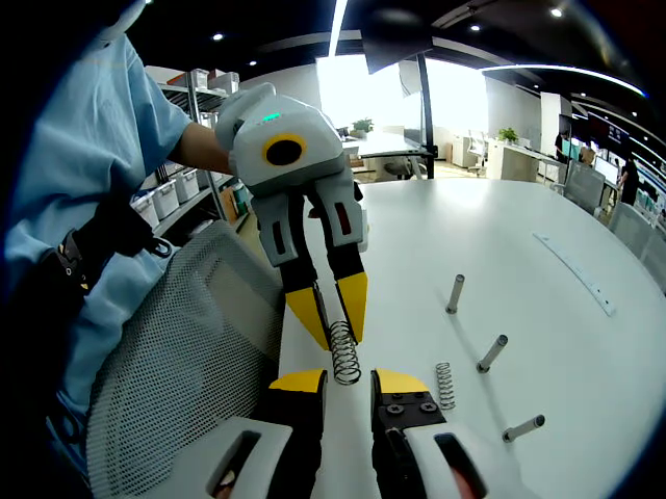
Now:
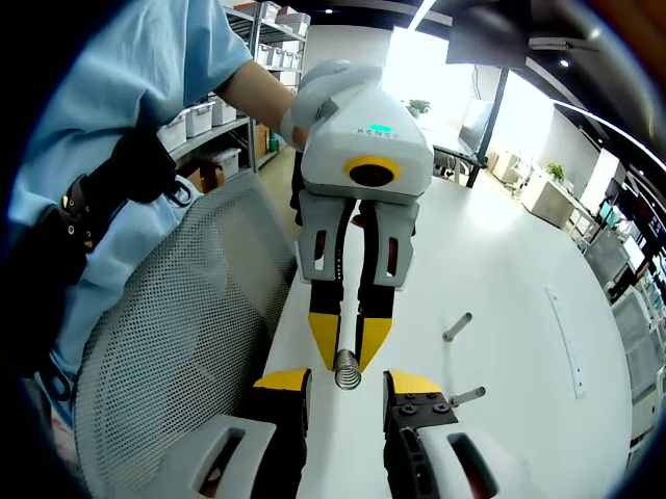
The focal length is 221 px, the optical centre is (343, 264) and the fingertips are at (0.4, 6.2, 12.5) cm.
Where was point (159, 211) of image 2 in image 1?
[143, 262]
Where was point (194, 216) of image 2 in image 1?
[176, 266]
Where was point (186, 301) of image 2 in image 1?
[185, 345]
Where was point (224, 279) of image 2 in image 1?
[218, 322]
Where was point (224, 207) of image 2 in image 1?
[202, 254]
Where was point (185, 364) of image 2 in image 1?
[195, 403]
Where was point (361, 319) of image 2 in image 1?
[337, 284]
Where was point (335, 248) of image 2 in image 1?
[291, 232]
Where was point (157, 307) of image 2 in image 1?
[157, 350]
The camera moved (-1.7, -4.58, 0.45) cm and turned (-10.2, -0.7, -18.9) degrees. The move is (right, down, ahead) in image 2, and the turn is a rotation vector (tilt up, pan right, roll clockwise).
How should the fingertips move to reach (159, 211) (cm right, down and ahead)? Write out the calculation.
In image 1: (143, 262)
Lens distortion: too large to triangulate
Depth ≈ 14.7 cm
Right of the camera ≈ -16.9 cm
Down from the camera ≈ -4.9 cm
Offset = (right, down, depth) − fingertips = (-16.9, -4.9, 14.7) − (0.4, 6.2, 12.5) = (-17.3, -11.1, 2.2) cm
Between the fingers? no
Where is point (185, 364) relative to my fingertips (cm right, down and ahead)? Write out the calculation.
In image 1: (195, 403)
Lens distortion: noticeable, but triangulation still works here
Without the rotation = (195, 403) rotated by (10.2, 0.7, 18.9) degrees = (181, 304)
Disparity in y = 304 − 364 = -60 px
Pixels from centre = 304 − 264 = 40 px
Depth = (focal length × move down − pixels from centre × move ahead) ÷ disparity = (221 × (-4.58) − 40 × 0.45) ÷ (-60) = (-1012.18 − 18) ÷ (-60) = -1030.18 ÷ (-60) = 17.2 cm
Right of the camera ≈ -16.6 cm
Down from the camera ≈ 10.5 cm
Offset = (right, down, depth) − fingertips = (-16.6, 10.5, 17.2) − (0.4, 6.2, 12.5) = (-17.0, 4.3, 4.7) cm
Between the fingers? no
